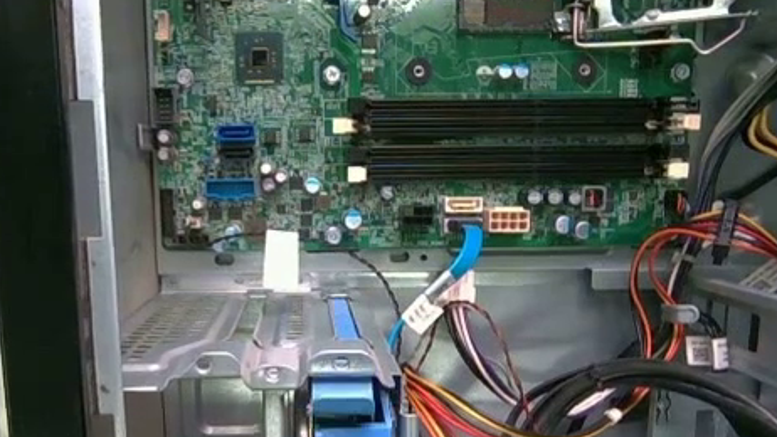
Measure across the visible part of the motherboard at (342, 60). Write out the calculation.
Physical size ≈ 24.0 cm
Opposite edges: (153, 60), (693, 60)
Size in the image = 693 - 153 = 540 px
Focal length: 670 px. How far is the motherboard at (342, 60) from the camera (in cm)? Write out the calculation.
Distance from the camera = focal length · physical size / size in the image = 670 · 24.0 / 540 = 29.8 cm
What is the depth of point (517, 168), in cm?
29.8
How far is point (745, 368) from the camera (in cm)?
26.4
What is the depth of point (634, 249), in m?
0.312
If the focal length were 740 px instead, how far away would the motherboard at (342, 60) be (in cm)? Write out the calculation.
Distance from the camera = focal length · physical size / size in the image = 740 · 24.0 / 540 = 32.9 cm
